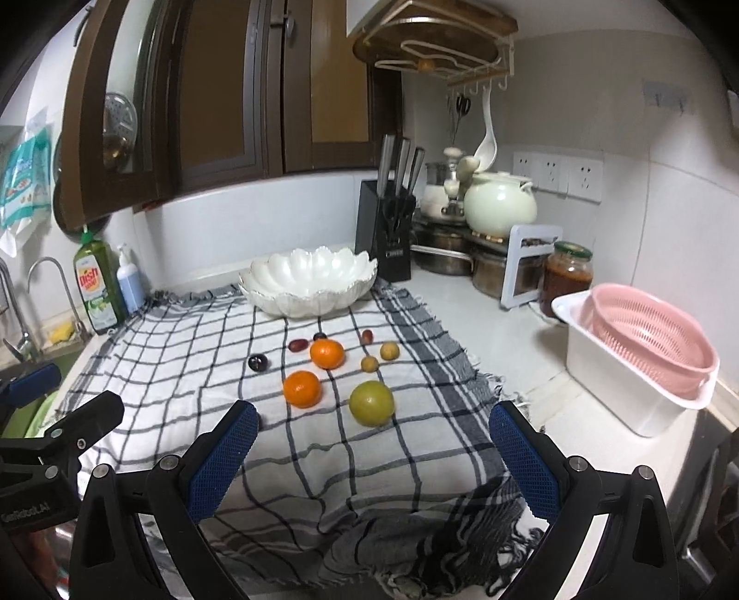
<question>What's the green round fruit at column 370, row 400's width? Round it.</question>
<answer>~0.05 m</answer>
<question>In terms of distance to the camera, which is greater: the green round fruit at column 370, row 400 or the black-and-white checked cloth?</question>
<answer>The green round fruit</answer>
